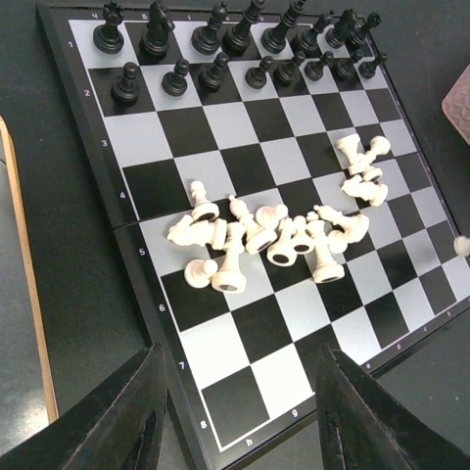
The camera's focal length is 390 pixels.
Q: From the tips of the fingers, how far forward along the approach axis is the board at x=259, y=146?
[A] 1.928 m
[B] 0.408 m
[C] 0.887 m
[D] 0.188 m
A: [D]
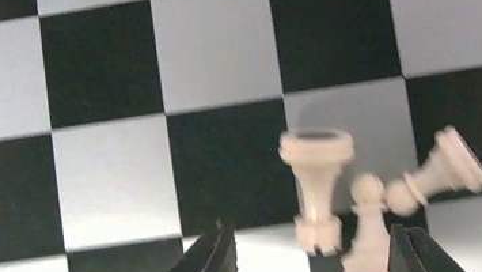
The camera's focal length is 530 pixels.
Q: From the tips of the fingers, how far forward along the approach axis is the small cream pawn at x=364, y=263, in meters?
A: 0.020 m
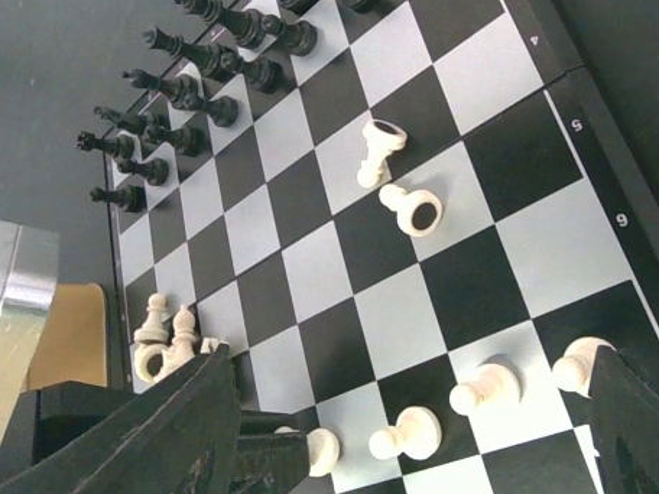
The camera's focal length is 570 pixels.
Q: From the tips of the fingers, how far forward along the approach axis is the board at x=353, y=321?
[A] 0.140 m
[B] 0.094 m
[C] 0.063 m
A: [B]
